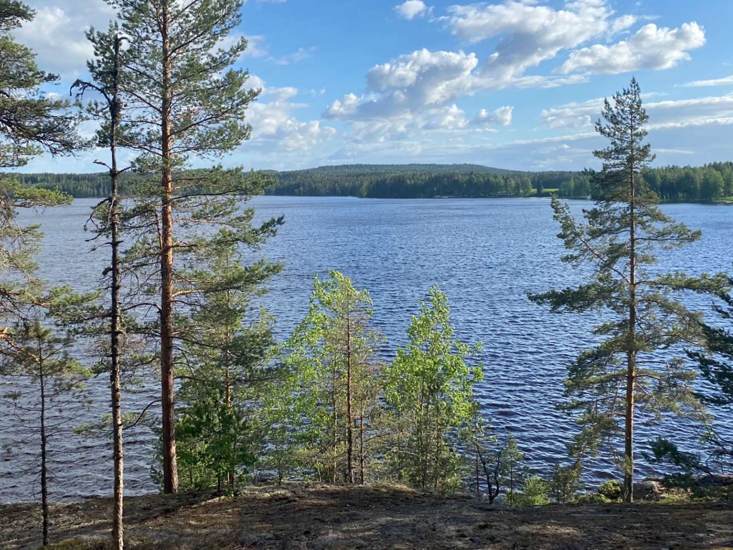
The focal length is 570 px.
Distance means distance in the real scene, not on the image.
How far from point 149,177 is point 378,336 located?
57.1ft

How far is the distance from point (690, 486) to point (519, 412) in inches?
415

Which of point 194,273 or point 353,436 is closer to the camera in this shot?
point 194,273

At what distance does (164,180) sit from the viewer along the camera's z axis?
1334 cm

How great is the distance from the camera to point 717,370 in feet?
47.9

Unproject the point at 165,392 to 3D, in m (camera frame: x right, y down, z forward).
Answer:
(-5.00, 2.92, 14.11)

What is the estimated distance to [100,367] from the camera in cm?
1186

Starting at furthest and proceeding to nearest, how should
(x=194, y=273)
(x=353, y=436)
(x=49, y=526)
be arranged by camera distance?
(x=353, y=436) → (x=194, y=273) → (x=49, y=526)

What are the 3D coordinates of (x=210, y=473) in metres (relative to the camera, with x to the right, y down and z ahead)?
(-4.94, 6.30, 18.05)

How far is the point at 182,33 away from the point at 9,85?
414cm

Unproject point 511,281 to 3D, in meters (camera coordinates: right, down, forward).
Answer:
(11.96, 0.50, 46.78)

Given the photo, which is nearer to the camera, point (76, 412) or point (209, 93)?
point (209, 93)

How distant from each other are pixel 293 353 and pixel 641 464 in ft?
47.0

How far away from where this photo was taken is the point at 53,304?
41.3ft

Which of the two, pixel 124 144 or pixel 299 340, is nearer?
pixel 124 144

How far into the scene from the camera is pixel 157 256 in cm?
1347

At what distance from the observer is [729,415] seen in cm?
2477

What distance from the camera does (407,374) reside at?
71.2 ft

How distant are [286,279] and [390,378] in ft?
81.8

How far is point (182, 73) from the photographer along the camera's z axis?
13.2 metres

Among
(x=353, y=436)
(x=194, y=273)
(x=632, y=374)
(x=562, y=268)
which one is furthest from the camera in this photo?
(x=562, y=268)

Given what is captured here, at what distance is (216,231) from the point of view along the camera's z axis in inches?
590

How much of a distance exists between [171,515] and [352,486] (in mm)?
4911
